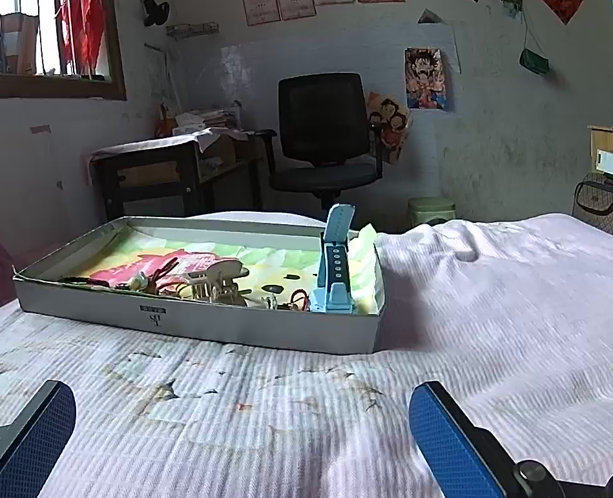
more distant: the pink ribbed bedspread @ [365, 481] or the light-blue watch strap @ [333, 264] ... the light-blue watch strap
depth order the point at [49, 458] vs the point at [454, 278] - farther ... the point at [454, 278]
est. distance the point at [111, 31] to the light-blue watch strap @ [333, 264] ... 61.8 in
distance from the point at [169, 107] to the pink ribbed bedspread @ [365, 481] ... 76.4 in
